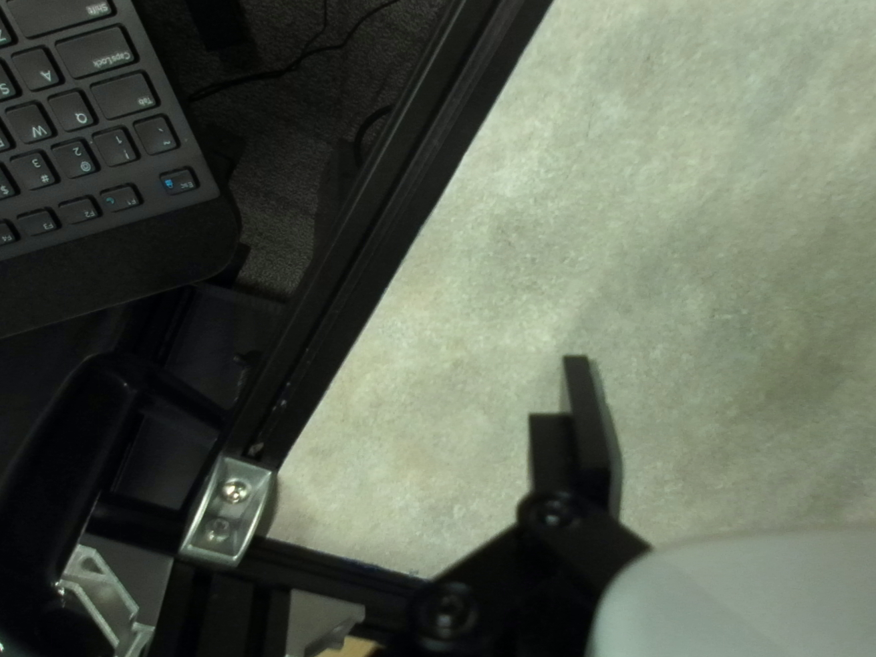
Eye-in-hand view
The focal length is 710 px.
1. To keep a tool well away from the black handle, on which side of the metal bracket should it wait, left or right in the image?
right
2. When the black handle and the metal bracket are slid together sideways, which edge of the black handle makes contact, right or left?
right
